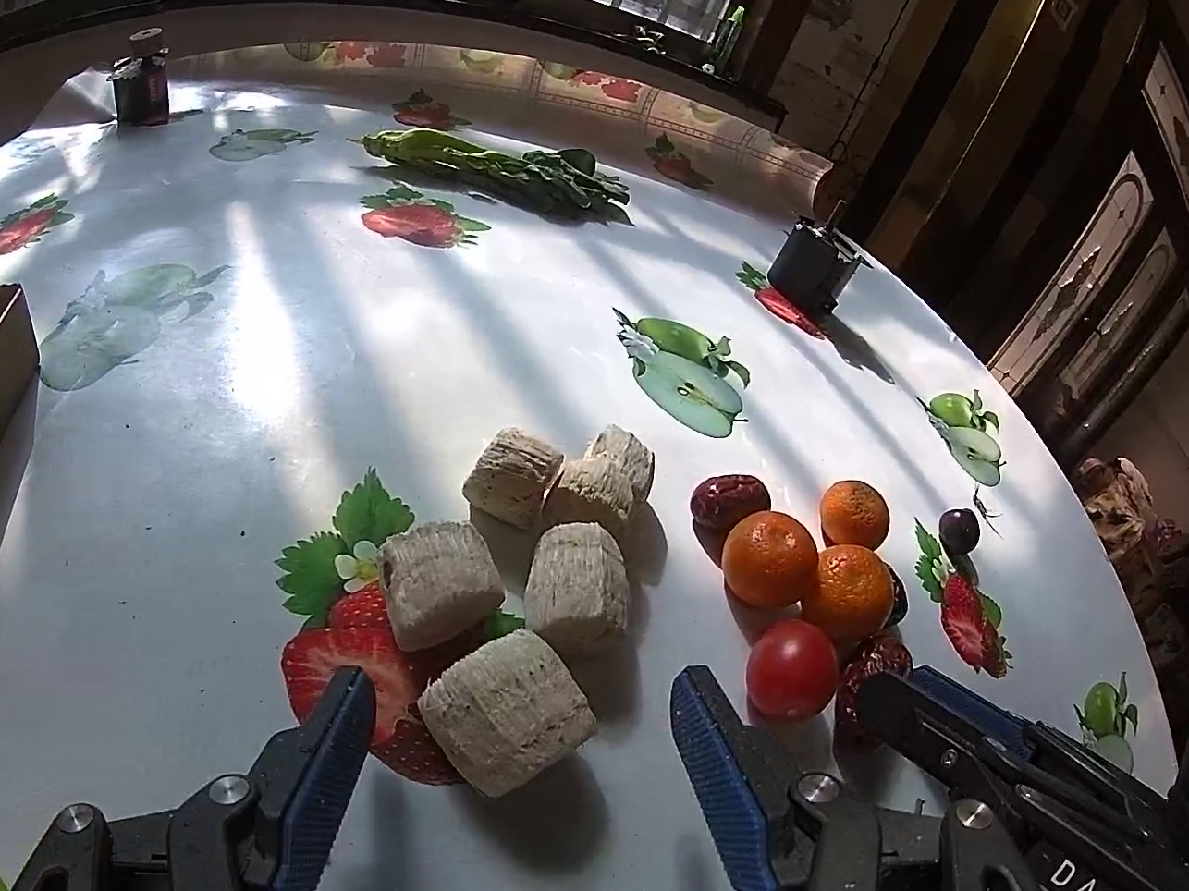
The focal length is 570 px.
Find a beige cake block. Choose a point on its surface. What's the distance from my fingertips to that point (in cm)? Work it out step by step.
Where the fingertips would meet: pixel (523, 672), depth ≈ 13.1 cm
Beige cake block: pixel (508, 709), depth ≈ 11.5 cm
Forward = object depth - fingertip depth = 11.5 - 13.1 = -1.6 cm
Right of the fingertips ≈ -0.3 cm
Down from the fingertips ≈ 0.4 cm
Total distance = √(forward² + right² + down²) = √((-1.6)² + (-0.3)² + 0.4²) = 1.7 cm
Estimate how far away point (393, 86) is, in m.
0.441
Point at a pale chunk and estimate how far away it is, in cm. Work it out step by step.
Pixel: (580, 584)
Opposite edges: (576, 523), (576, 652)
Span in the image = 652 - 523 = 129 px
Physical span ≈ 3.5 cm
Distance from the camera = focal length × physical span / span in the image = 570 × 3.5 / 129 = 15.5 cm
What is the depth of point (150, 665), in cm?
12.2
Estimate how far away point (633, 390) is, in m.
0.241
